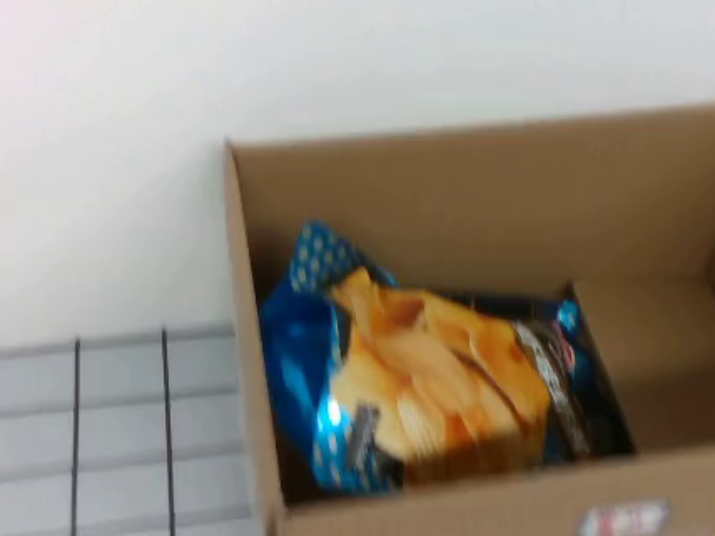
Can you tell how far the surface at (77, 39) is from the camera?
44.9 centimetres
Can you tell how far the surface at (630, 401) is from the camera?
57.2 centimetres
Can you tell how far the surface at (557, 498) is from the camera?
38.4 centimetres
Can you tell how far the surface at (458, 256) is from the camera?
58.6 centimetres
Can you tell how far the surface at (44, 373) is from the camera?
59.7 centimetres
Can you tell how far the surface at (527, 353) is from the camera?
52.6 centimetres
